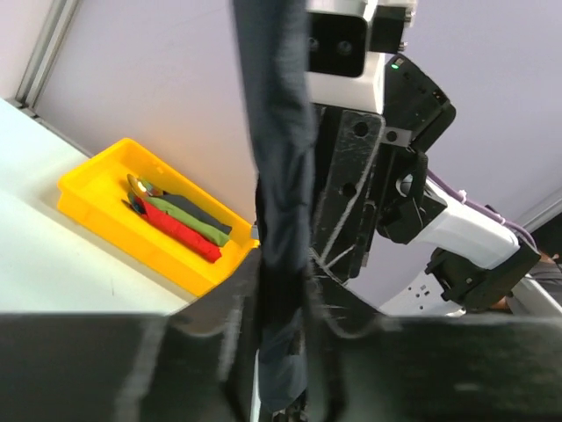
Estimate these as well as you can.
**Question:** Depth reading at point (236, 307)?
**Answer:** Approximately 82 mm.

**Question:** Depth reading at point (491, 272)?
**Answer:** Approximately 441 mm.

**Question:** Depth reading at point (508, 116)?
**Answer:** Approximately 717 mm.

**Question:** Depth reading at point (299, 22)?
**Answer:** Approximately 82 mm.

**Question:** Depth reading at point (450, 54)?
**Answer:** Approximately 671 mm.

**Question:** Depth reading at point (522, 96)?
**Answer:** Approximately 698 mm.

